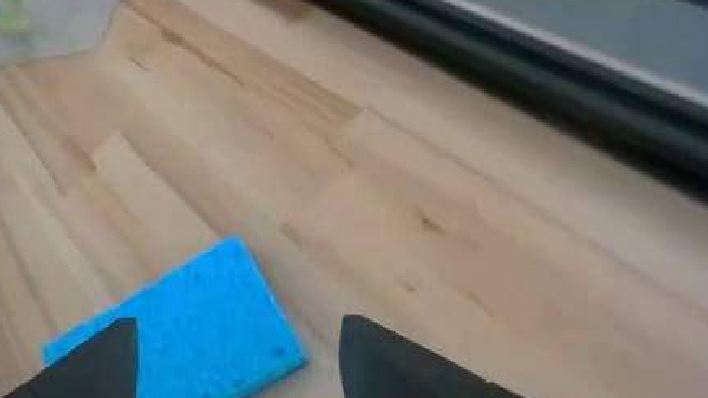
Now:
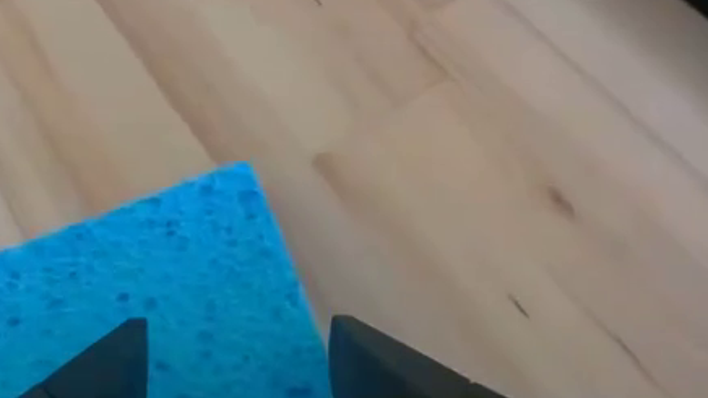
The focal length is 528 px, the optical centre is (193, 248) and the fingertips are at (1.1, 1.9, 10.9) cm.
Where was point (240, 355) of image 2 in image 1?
[243, 339]
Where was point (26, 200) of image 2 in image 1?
[117, 282]
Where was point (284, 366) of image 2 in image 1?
[269, 340]
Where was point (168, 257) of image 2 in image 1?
[197, 294]
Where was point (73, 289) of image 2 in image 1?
[149, 322]
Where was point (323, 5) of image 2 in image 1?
[276, 139]
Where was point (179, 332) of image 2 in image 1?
[208, 332]
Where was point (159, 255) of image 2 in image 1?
[193, 294]
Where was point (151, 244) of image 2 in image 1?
[188, 289]
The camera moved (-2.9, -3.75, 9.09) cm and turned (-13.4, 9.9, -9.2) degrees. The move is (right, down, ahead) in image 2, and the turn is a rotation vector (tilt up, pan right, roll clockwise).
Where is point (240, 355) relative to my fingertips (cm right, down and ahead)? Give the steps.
Match in image 1: (243, 339)
Lens distortion: small
Corrected for the turn = (243, 339) rotated by (13.4, -9.9, 9.2) degrees = (146, 214)
Parallax in y = 214 − 355 = -141 px
Pixels from centre = 214 − 248 = -34 px
Depth = (focal length × move down − pixels from centre × move ahead) / parallax = (528 × (-3.75) − (-34) × 9.09) / (-141) = (-1980 − (-309.06)) / (-141) = -1670.94 / (-141) = 11.9 cm
Right of the camera = (x − centre x) × depth / focal length = (240 − 193) × 11.9 / 528 = 1.1 cm
Down from the camera = (y − centre y) × depth / focal length = (355 − 248) × 11.9 / 528 = 2.4 cm
Offset = (right, down, depth) − fingertips = (1.1, 2.4, 11.9) − (1.1, 1.9, 10.9) = (0.0, 0.5, 1.0) cm
Would the fingertips close on that exact spot? maybe
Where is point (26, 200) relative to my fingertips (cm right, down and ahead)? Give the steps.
Match in image 1: (117, 282)
Lens distortion: small
Corrected for the turn = (117, 282) rotated by (13.4, -9.9, 9.2) degrees = (24, 136)
Parallax in y = 136 − 200 = -64 px
Pixels from centre = 136 − 248 = -112 px
Depth = (focal length × move down − pixels from centre × move ahead) / parallax = (528 × (-3.75) − (-112) × 9.09) / (-64) = (-1980 − (-1018.08)) / (-64) = -961.92 / (-64) = 15.0 cm
Right of the camera = (x − centre x) × depth / focal length = (26 − 193) × 15.0 / 528 = -4.7 cm
Down from the camera = (y − centre y) × depth / focal length = (200 − 248) × 15.0 / 528 = -1.4 cm
Offset = (right, down, depth) − fingertips = (-4.7, -1.4, 15.0) − (1.1, 1.9, 10.9) = (-5.8, -3.3, 4.1) cm
Would the fingertips close on that exact spot? no
